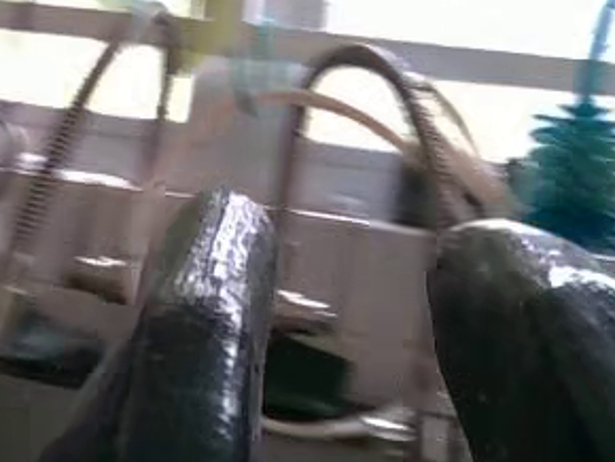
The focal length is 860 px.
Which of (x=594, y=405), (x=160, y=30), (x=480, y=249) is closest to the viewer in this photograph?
(x=594, y=405)

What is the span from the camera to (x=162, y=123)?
0.580 metres

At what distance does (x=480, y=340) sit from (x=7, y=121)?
2.021ft

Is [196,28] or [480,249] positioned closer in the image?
[480,249]

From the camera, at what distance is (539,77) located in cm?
63.7

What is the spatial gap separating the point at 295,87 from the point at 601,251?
0.231 m

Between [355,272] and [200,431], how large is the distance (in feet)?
1.755

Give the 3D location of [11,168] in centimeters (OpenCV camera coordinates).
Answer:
(-22.3, -4.8, 63.0)

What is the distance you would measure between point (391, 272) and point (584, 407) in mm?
530

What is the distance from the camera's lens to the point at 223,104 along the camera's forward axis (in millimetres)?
573

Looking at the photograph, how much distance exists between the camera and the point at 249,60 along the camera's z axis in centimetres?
61.3

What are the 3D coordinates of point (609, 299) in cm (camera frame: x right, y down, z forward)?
(2.5, 0.6, 7.4)

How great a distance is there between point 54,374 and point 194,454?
21.48 inches

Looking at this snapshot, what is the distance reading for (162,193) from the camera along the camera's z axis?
0.597 metres

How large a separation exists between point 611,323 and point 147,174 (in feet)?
1.738

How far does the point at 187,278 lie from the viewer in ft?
0.251

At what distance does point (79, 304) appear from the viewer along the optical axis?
0.624 m

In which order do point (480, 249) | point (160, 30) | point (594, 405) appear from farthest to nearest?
point (160, 30) → point (480, 249) → point (594, 405)

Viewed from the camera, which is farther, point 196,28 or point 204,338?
point 196,28

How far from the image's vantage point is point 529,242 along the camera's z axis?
3.43 inches

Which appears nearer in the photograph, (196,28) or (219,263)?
(219,263)

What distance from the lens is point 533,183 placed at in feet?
1.498

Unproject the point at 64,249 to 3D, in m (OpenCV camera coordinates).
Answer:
(-0.185, 0.013, 0.640)
